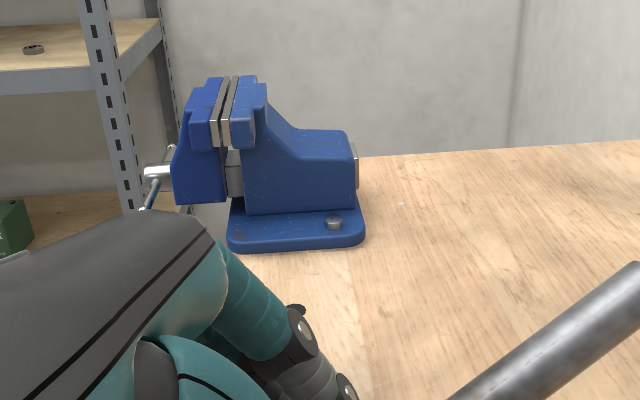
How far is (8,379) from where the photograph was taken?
6.2 cm

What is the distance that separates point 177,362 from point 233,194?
482mm

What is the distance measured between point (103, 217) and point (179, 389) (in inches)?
54.34

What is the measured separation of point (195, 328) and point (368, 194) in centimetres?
51.7

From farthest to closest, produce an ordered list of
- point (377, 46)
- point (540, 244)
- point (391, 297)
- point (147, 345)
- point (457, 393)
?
point (377, 46) > point (540, 244) > point (391, 297) > point (457, 393) > point (147, 345)

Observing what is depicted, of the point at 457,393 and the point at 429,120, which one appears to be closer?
the point at 457,393

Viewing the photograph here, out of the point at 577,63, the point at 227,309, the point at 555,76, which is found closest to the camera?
the point at 227,309

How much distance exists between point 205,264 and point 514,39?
4.762 feet

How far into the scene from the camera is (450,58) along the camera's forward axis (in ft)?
4.701

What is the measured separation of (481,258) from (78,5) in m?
0.728

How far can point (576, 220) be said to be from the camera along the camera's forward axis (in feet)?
1.825

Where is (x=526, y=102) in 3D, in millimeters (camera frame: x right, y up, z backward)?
(502, 237, -1411)

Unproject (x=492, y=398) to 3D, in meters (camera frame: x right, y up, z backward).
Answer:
(0.048, -0.056, -0.163)

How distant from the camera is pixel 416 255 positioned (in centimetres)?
51.3

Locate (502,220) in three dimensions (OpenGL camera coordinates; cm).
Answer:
(17.7, -2.0, -56.2)

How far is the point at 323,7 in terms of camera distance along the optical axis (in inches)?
53.51

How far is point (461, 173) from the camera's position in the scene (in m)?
0.663

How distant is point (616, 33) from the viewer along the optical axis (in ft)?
3.302

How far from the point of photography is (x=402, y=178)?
2.158ft

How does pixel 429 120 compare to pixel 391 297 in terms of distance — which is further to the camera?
pixel 429 120

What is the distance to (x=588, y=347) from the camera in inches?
6.42

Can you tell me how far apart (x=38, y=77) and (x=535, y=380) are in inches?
37.84

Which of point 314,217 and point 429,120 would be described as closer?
point 314,217
